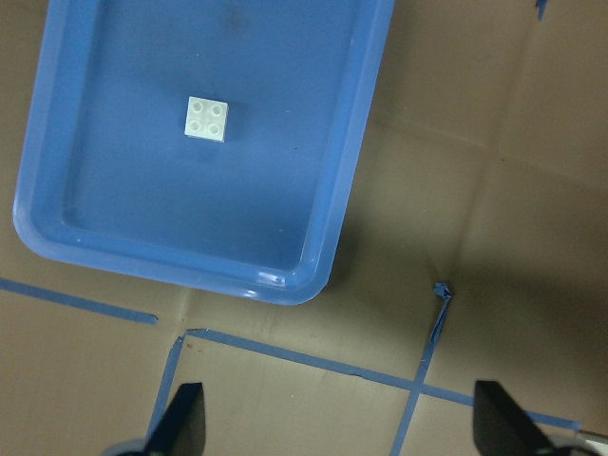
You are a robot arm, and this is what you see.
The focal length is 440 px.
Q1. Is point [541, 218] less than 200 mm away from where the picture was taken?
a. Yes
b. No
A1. b. No

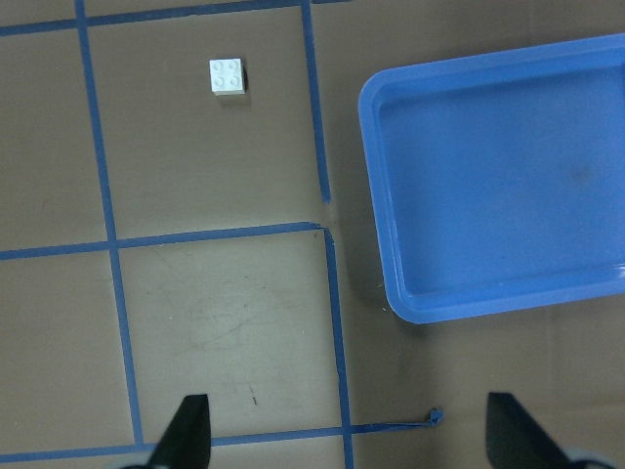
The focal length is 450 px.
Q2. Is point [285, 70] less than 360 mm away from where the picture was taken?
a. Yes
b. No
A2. b. No

